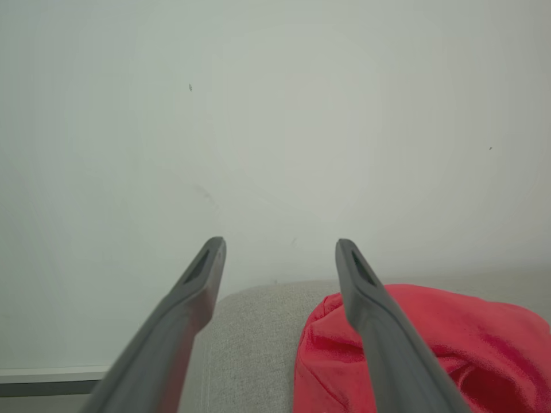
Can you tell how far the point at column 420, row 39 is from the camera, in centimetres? 44.8 cm
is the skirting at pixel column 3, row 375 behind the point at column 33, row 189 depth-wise yes
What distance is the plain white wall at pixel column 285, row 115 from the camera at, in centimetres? 45.6 cm
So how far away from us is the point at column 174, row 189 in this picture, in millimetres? 464 mm
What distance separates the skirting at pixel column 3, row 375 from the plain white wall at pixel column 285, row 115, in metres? 0.727 m
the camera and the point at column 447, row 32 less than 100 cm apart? yes
